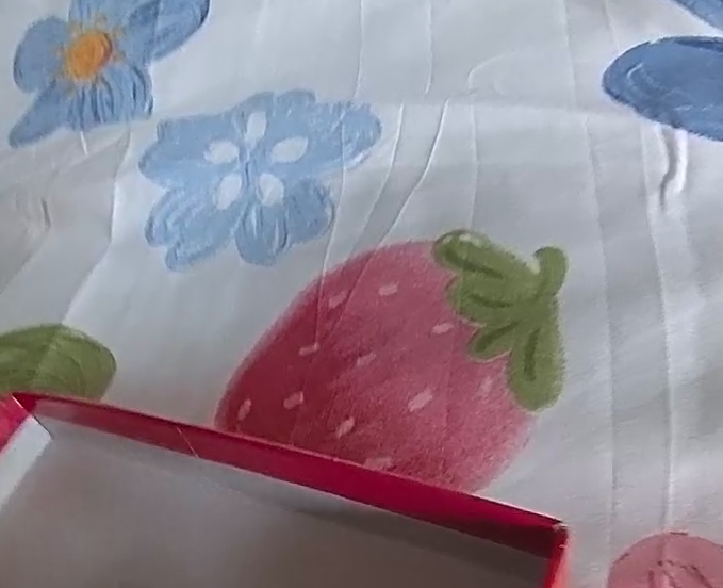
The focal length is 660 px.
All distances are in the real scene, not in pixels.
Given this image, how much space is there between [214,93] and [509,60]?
5.73 inches

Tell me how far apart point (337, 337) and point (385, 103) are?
0.121m

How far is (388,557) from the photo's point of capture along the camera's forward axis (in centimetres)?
14.8

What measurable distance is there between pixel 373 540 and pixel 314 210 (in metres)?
0.146

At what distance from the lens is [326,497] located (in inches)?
6.53

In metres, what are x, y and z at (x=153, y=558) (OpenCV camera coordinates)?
(-0.059, 0.075, 0.168)

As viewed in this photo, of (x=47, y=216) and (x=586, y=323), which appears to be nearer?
(x=586, y=323)

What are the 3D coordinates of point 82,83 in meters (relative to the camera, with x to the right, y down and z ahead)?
(-0.156, -0.135, 0.355)

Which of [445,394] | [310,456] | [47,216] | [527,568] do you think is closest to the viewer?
[527,568]

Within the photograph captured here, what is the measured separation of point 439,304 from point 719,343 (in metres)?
0.089

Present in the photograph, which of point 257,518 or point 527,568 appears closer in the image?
point 527,568

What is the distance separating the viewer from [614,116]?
25.2 cm

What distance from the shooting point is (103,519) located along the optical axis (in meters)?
0.183

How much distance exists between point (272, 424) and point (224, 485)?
31 millimetres

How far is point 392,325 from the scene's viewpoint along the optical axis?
0.211 meters

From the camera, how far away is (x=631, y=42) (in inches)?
10.98

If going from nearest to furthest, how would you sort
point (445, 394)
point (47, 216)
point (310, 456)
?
point (310, 456), point (445, 394), point (47, 216)

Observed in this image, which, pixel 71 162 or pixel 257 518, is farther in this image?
pixel 71 162

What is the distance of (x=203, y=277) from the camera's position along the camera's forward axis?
26.2cm

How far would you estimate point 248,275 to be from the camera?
25.6 cm

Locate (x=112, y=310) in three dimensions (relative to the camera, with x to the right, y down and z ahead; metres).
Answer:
(-0.105, 0.004, 0.265)

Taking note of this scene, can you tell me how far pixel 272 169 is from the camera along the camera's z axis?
0.922 feet

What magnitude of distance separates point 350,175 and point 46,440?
0.518ft
